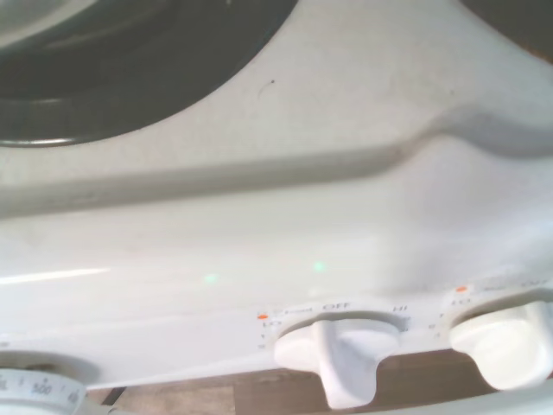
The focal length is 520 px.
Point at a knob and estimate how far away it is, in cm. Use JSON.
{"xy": [344, 350], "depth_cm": 18.7}
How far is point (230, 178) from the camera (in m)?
0.16
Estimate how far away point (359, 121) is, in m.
0.16
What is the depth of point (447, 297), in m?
0.18
